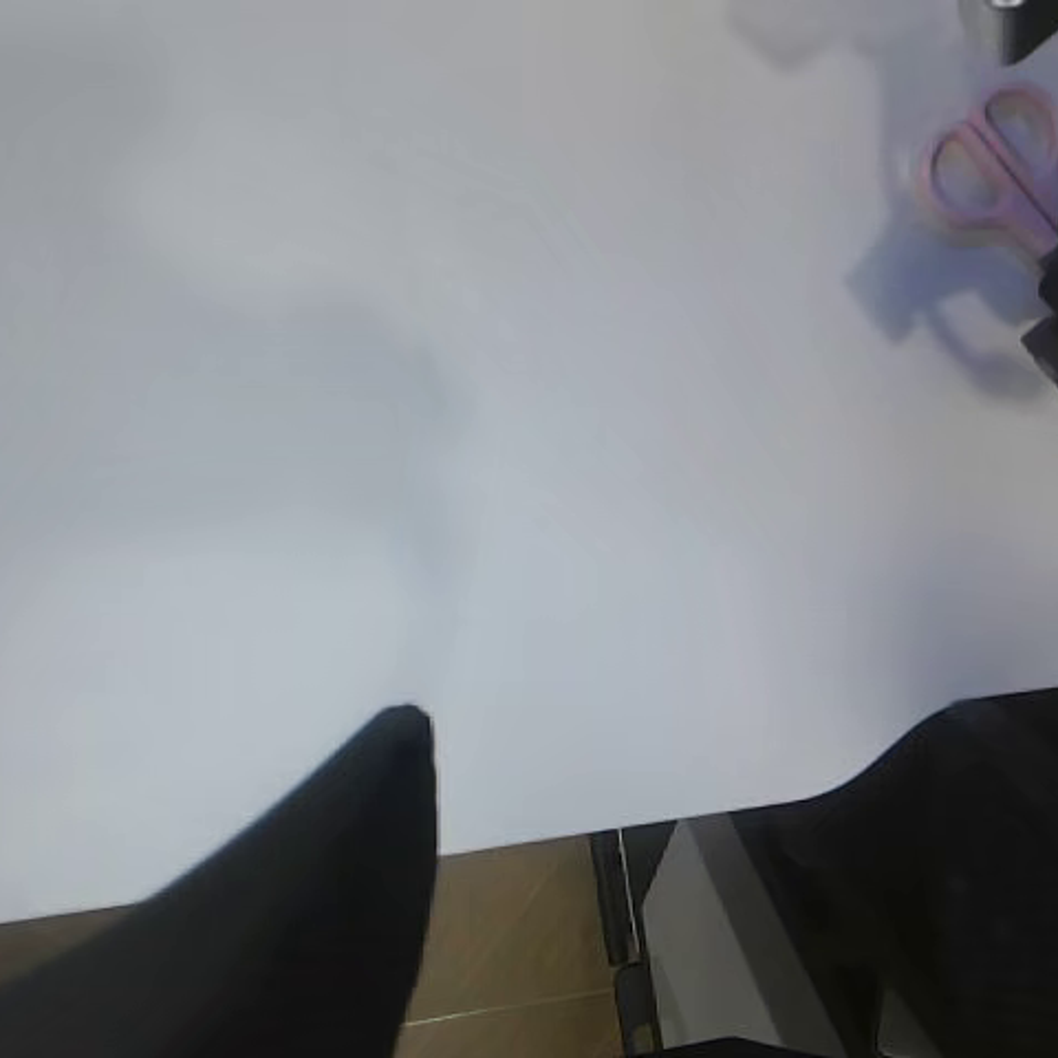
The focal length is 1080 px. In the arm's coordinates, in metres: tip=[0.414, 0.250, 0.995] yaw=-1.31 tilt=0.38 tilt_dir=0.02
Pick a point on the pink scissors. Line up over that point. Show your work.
Pink scissors: pixel (1019, 203)
Where the gripper would land: (603, 594)
Error right in the picture ≈ 0.135 m
Error up in the picture ≈ 0.130 m
Picture right, in the arm's axes = (cos(yaw), sin(yaw)) = (cos(-1.31), sin(-1.31)) = (0.258, -0.966)
Picture up, in the arm's axes = (-sin(yaw), cos(yaw)) = (0.966, 0.258)
Move = error right · picture right + error up · picture up = 0.135 · (0.258, -0.966) + 0.130 · (0.966, 0.258) = (0.160, -0.097) m
Goal = tip + move = (0.414, 0.250) + (0.160, -0.097) = (0.574, 0.153) m
Length of the move = √(0.160² + (-0.097)²) = 0.187 m
Lined up already (within 0.02 m)? 0.187 ≥ 0.02, so no
